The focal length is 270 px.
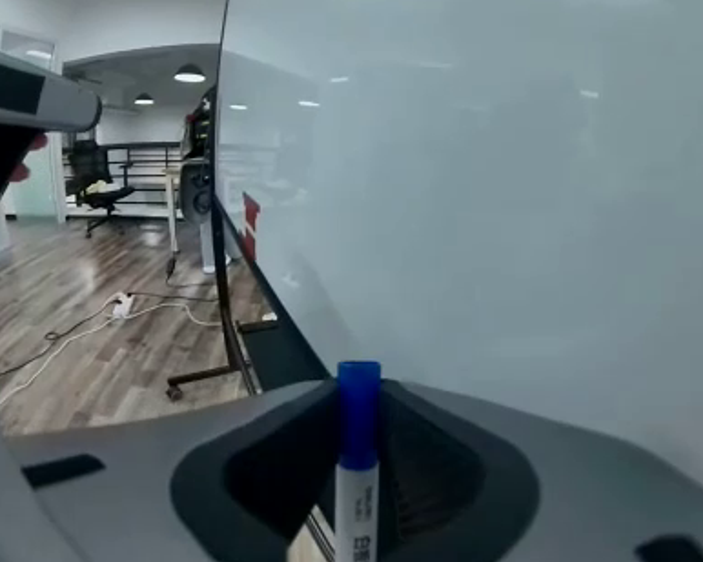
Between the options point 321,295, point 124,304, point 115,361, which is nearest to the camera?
point 321,295

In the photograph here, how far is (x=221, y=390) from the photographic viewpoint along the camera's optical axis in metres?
1.33

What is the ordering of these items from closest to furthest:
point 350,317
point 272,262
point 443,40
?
point 443,40 → point 350,317 → point 272,262

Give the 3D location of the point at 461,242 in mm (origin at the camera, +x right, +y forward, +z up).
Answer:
(38, 89, 13)

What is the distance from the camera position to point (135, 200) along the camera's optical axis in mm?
3208

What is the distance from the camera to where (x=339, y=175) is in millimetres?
149

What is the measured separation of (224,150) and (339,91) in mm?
534

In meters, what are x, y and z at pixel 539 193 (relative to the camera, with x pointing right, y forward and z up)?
(0.051, 0.063, 0.023)

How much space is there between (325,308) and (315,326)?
2.8 centimetres

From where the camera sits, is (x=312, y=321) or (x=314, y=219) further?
(x=312, y=321)

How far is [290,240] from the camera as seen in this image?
0.24 meters

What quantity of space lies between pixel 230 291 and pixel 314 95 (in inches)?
85.98

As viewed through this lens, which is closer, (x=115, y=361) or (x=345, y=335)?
(x=345, y=335)

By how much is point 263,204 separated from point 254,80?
17.4 cm

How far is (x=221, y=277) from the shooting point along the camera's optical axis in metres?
1.00

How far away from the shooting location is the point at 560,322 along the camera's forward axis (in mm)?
65

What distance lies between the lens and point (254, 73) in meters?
0.29

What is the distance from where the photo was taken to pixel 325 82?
0.14m

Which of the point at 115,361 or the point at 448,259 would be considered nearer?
the point at 448,259

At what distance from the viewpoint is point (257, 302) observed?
6.668 feet

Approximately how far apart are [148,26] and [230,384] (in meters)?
3.80

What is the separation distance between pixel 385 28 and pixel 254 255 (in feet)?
1.07

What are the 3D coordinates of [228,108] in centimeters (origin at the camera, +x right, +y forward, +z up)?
(-26.1, 47.7, 35.3)
